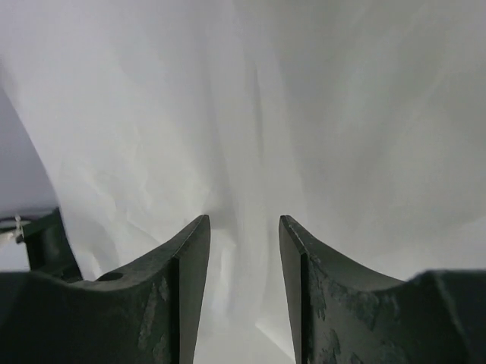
(1) Along the approach direction, how far is the white paper at column 331, row 114 past the fingertips?
Solution: roughly 9 cm
(2) sideways offset the white paper at column 331, row 114 vs gripper
Solution: 6 cm right
